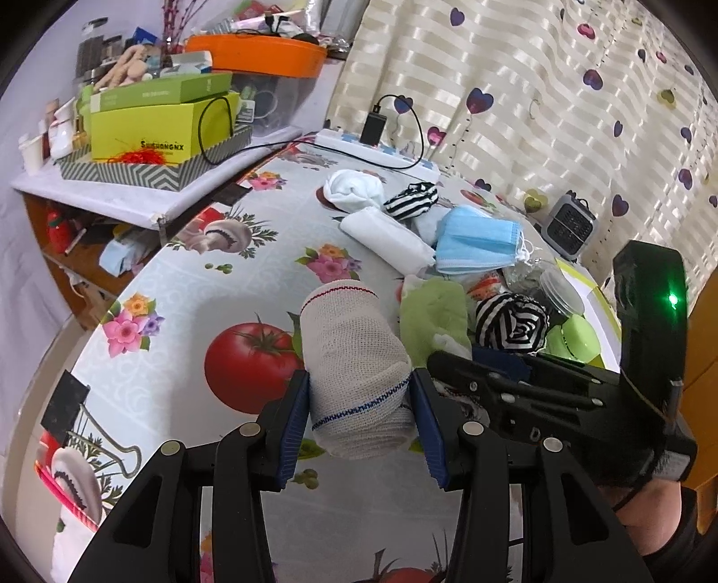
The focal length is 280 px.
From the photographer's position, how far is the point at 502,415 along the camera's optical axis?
3.88 inches

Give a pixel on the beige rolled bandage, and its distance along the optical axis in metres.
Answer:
(355, 359), 0.108 metres

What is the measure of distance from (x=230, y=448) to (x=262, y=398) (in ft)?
0.305

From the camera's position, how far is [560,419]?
8.1 cm

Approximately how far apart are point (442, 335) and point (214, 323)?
16.1 centimetres

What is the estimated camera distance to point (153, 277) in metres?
0.181

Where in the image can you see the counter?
(189,314)

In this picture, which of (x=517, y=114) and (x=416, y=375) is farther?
(x=517, y=114)

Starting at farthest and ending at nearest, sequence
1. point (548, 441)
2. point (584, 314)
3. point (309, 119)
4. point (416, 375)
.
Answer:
point (309, 119) > point (584, 314) > point (416, 375) > point (548, 441)

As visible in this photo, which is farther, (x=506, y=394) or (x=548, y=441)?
(x=506, y=394)

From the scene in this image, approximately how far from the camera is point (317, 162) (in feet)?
1.339

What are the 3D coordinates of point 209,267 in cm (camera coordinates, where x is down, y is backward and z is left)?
(-3.2, -20.6, 12.5)

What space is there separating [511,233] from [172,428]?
0.304 meters

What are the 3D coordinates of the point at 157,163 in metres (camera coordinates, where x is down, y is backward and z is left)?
(-0.208, -0.286, 0.295)

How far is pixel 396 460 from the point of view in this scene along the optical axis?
0.149 metres

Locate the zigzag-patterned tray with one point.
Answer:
(135, 173)

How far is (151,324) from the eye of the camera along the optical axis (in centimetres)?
15.7

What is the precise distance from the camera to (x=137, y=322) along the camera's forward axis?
0.153 m

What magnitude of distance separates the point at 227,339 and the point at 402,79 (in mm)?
603

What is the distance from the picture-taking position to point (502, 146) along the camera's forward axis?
505 millimetres
